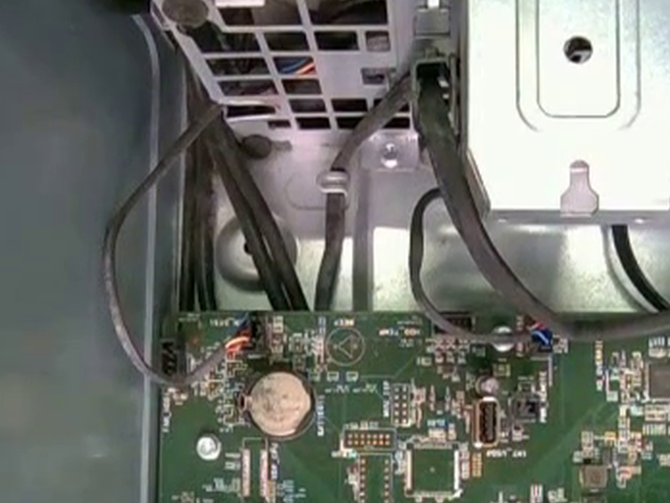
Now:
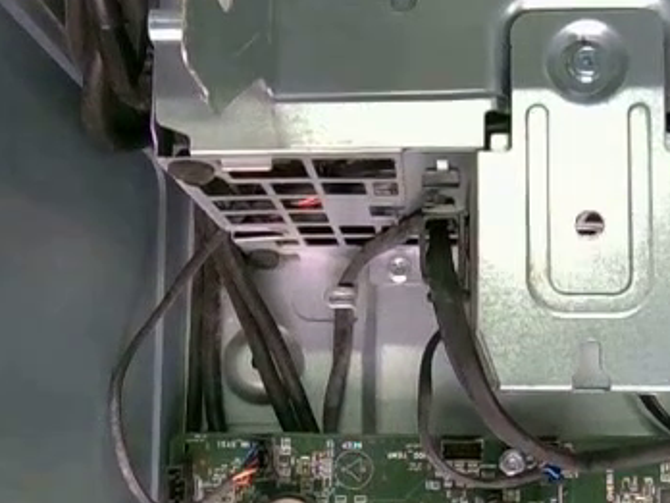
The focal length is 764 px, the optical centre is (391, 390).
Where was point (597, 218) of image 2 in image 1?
[585, 44]
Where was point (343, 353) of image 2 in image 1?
[335, 238]
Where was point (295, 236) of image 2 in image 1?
[287, 113]
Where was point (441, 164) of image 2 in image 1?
[433, 0]
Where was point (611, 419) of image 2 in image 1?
[599, 295]
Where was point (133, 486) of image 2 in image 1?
[126, 345]
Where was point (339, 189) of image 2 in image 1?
[332, 43]
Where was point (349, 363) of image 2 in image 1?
[341, 247]
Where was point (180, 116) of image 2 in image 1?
out of view
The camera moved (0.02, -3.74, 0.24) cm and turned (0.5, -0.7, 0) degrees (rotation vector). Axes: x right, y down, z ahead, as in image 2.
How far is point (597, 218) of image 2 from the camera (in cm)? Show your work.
In image 1: (585, 44)
Lens distortion: small
Corrected for the turn = (585, 44) rotated by (-0.5, 0.7, 0) degrees = (594, 51)
Shift in y = 51 - 218 = -167 px
Pixels from centre = 51 - 390 = -339 px
Depth = (focal length · move down - pixels from centre · move ahead) / shift = (764 · (-3.74) - (-339) · 0.24) / (-167) = (-2857.36 - (-81.36)) / (-167) = -2776 / (-167) = 16.6 cm
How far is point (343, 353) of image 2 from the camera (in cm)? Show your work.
In image 1: (335, 238)
Lens distortion: small
Corrected for the turn = (335, 238) rotated by (-0.5, 0.7, 0) degrees = (344, 245)
Shift in y = 245 - 353 = -108 px
Pixels from centre = 245 - 390 = -145 px
Depth = (focal length · move down - pixels from centre · move ahead) / shift = (764 · (-3.74) - (-145) · 0.24) / (-108) = (-2857.36 - (-34.8)) / (-108) = -2822.56 / (-108) = 26.1 cm
